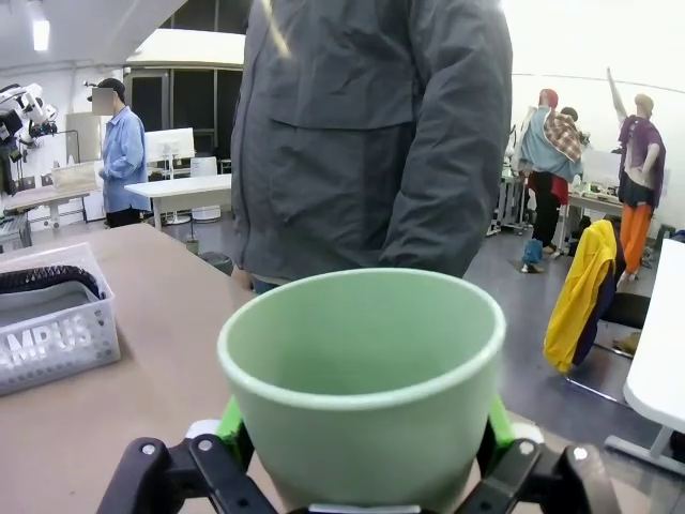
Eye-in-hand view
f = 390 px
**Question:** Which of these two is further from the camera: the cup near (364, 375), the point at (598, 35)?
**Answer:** the point at (598, 35)

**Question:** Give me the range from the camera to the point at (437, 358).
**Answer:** approx. 12.4cm

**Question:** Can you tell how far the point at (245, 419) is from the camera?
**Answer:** approx. 8.8cm

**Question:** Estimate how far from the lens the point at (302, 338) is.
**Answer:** approx. 12.9cm

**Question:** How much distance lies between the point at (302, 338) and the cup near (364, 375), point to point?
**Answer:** approx. 2.8cm

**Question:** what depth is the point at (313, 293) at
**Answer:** approx. 12.8cm

